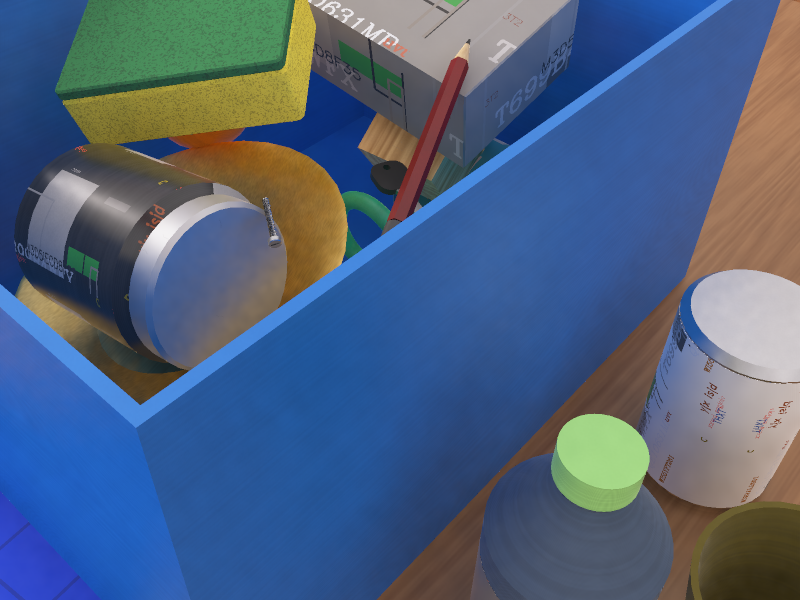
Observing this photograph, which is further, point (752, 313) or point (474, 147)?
point (474, 147)

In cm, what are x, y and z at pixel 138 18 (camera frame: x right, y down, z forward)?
(-12.8, -13.8, 41.6)

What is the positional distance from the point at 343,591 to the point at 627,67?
0.250 meters

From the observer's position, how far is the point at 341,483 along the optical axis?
31.5 cm

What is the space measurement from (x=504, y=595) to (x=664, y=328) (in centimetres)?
28.9

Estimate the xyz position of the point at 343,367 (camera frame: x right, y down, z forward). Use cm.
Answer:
(-1.8, 2.2, 27.4)

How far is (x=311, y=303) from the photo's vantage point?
0.791 ft

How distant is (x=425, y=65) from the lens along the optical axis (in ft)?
1.408

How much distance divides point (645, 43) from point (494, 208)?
0.260 meters

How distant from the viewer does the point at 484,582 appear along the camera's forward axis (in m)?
0.320

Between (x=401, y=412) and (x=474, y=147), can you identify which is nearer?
(x=401, y=412)

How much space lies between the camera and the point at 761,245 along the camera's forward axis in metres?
0.608

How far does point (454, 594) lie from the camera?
0.413 m

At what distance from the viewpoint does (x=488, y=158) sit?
0.533 meters

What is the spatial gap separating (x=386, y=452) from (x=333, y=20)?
0.242m

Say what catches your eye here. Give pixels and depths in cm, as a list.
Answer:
- key [389,177]: 45.7 cm
- pencil [429,140]: 38.9 cm

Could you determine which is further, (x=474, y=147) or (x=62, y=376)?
(x=474, y=147)

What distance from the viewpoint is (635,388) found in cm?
51.0
